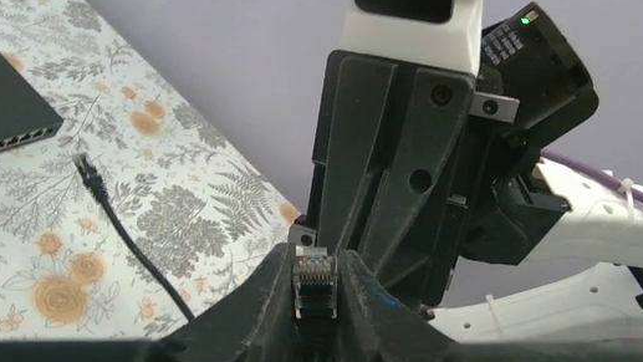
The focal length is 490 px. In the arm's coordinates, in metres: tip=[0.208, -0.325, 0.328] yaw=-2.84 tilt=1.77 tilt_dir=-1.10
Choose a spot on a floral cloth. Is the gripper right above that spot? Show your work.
Floral cloth: pixel (30, 264)
Where the gripper would land: below the image
Gap right in the image ≈ -0.072 m
Gap up in the image ≈ 0.191 m
Image right, in the arm's axes = (cos(yaw), sin(yaw)) = (cos(-2.84), sin(-2.84)) = (-0.955, -0.297)
Image up, in the arm's axes = (-sin(yaw), cos(yaw)) = (0.297, -0.955)
Move = gap right × image right + gap up × image up = -0.072 × (-0.955, -0.297) + 0.191 × (0.297, -0.955) = (0.125, -0.161) m
Target = tip + move = (0.208, -0.325) + (0.125, -0.161) = (0.333, -0.486) m
Distance to move = √(0.125² + (-0.161)²) = 0.204 m
Lined up (within 0.02 m)? 0.204 ≥ 0.02, so no
